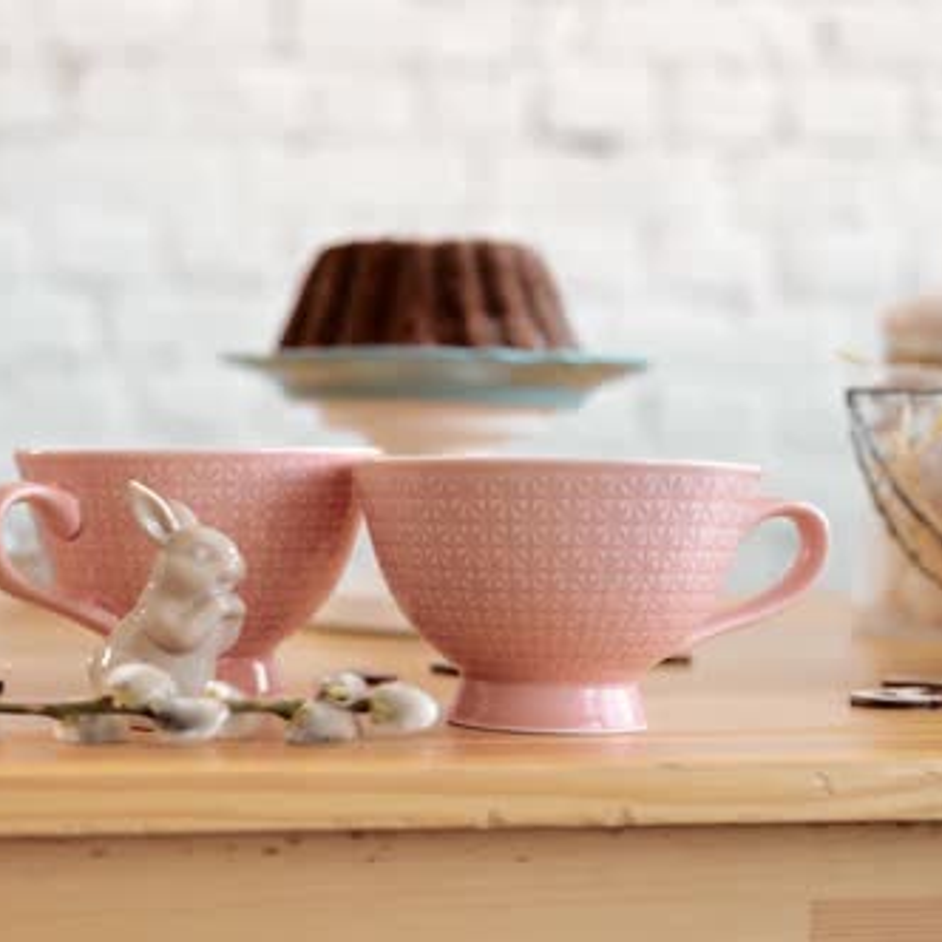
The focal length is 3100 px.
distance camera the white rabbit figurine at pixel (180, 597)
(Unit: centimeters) 96.9 centimeters
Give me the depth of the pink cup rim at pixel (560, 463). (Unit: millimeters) 963 millimeters
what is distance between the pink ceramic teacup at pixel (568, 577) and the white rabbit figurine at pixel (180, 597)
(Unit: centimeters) 12.2 centimeters
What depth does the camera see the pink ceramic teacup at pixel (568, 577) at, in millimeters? 972 millimeters
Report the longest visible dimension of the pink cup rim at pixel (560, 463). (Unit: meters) 0.121 meters
